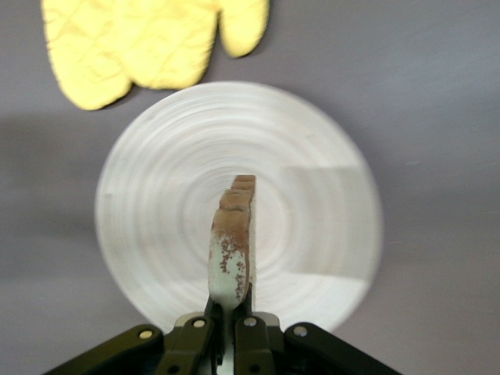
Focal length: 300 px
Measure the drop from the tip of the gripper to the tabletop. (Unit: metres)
0.188 m.
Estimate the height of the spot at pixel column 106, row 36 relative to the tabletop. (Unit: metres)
0.017 m.
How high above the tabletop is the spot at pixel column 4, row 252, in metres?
0.000 m.
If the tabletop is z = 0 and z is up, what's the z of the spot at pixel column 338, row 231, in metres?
0.026 m.
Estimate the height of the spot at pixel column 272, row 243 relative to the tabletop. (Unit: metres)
0.016 m.
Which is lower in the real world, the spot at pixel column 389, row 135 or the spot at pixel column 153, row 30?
The spot at pixel column 389, row 135.
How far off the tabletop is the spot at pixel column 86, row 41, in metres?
0.017 m.
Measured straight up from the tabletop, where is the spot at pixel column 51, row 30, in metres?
0.018 m.
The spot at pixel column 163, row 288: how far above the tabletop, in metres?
0.026 m.
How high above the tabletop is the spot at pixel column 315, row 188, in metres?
0.022 m.
